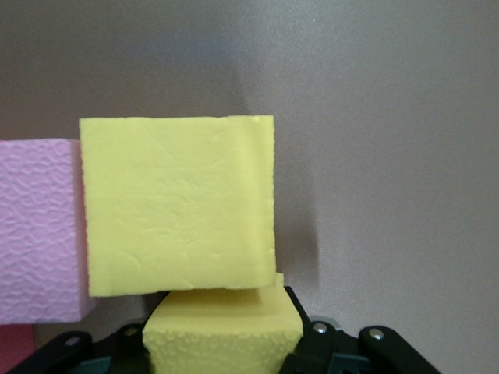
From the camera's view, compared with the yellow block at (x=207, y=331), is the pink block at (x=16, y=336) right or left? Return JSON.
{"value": "left"}
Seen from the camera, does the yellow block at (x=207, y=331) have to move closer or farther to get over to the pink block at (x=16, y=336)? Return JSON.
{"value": "farther"}
